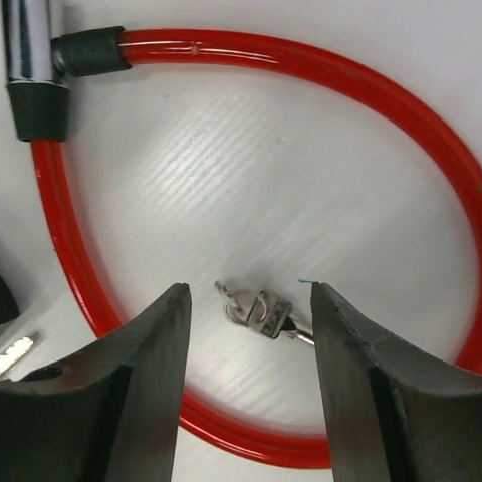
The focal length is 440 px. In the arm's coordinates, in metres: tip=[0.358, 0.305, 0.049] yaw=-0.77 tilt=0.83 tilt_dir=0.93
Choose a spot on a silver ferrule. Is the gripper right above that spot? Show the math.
Silver ferrule: at (28, 30)
Going straight down, the gripper lands at: (264, 274)
Gap right in the picture ~ -0.092 m
Gap up in the picture ~ 0.099 m
Picture right, in the arm's axes = (cos(yaw), sin(yaw)) = (cos(-0.77), sin(-0.77)) = (0.718, -0.696)
Picture up, in the arm's axes = (-sin(yaw), cos(yaw)) = (0.696, 0.718)
Move = gap right * picture right + gap up * picture up = -0.092 * (0.718, -0.696) + 0.099 * (0.696, 0.718) = (0.003, 0.135) m
New position = tip + move = (0.358, 0.305) + (0.003, 0.135) = (0.361, 0.440) m
Distance to move = sqrt(0.003**2 + 0.135**2) = 0.135 m
Lined up (within 0.02 m)? 0.135 >= 0.02, so no
